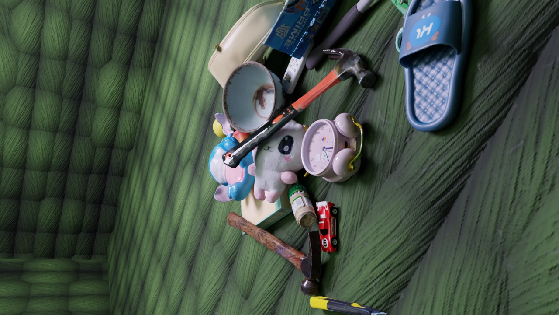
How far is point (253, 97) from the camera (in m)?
0.888
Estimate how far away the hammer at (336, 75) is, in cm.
76.7
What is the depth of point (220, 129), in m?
1.173
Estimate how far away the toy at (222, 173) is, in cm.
96.6
